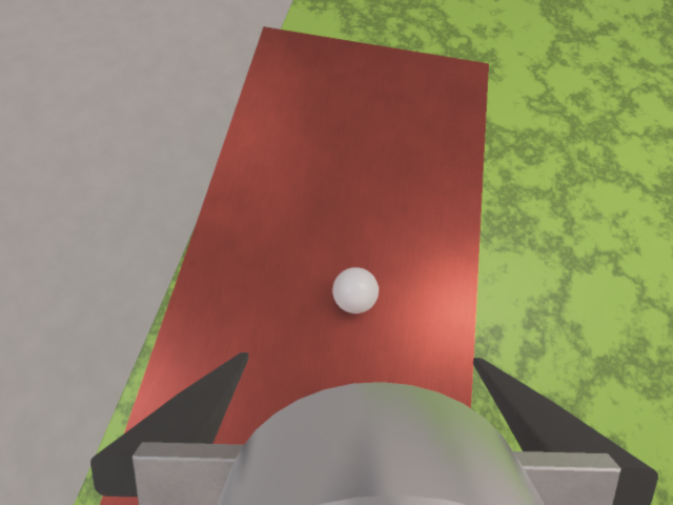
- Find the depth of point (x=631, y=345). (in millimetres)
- ~377 millimetres
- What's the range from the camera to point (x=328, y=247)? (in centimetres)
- ~40 centimetres
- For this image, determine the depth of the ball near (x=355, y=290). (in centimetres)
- ~34 centimetres
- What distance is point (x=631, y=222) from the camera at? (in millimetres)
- ~425 millimetres
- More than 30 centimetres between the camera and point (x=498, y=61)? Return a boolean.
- true
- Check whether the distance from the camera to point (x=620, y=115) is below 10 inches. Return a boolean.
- false
